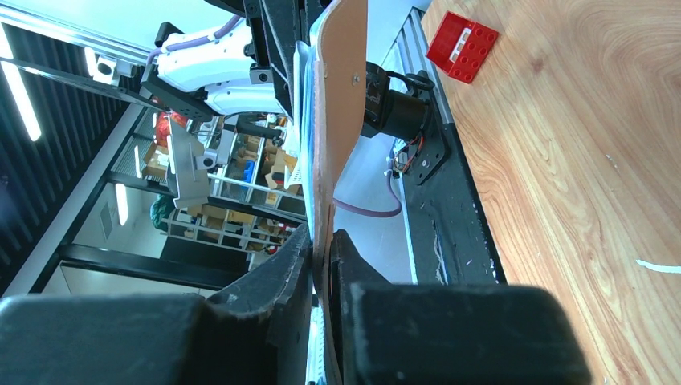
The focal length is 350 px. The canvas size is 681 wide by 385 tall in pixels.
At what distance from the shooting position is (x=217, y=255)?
4878mm

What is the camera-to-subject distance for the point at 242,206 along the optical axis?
165.99 inches

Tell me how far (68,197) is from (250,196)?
2068mm

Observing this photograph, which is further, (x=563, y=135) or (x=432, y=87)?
(x=432, y=87)

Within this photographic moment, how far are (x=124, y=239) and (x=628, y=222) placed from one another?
16.383ft

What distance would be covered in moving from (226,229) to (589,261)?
5.000 metres

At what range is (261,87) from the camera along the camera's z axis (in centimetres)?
47.2

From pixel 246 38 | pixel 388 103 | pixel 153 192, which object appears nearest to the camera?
pixel 246 38

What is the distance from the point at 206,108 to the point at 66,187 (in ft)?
14.668

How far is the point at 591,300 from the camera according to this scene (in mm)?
225

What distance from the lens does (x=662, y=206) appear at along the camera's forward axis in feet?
0.658

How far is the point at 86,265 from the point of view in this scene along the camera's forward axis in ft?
12.753

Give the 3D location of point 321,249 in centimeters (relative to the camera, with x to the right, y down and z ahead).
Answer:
(-0.5, 2.0, 12.1)

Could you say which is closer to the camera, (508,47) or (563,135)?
(563,135)

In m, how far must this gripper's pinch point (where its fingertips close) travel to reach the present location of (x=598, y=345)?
0.199

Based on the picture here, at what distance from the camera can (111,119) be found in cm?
425.0

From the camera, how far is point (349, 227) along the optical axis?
28.15 inches

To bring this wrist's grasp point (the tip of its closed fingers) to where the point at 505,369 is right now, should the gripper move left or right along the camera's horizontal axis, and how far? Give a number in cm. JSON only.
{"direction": "right", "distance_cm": 2.0}

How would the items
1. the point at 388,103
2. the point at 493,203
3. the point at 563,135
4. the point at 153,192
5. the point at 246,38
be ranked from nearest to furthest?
the point at 563,135 → the point at 493,203 → the point at 246,38 → the point at 388,103 → the point at 153,192

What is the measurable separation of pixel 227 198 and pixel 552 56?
4210 millimetres

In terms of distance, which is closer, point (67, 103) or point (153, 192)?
point (67, 103)

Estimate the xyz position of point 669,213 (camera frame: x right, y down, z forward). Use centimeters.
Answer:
(19.2, 1.3, 19.7)

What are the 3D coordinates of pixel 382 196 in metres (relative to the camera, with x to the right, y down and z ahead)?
(0.079, 0.011, 0.596)

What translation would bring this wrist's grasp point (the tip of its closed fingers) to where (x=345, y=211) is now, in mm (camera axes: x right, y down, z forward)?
(25, 27, 605)

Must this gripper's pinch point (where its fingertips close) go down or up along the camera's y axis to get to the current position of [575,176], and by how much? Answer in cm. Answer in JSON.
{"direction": "up", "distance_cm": 2.8}

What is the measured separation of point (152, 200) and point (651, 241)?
5.017m

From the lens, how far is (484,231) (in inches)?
13.34
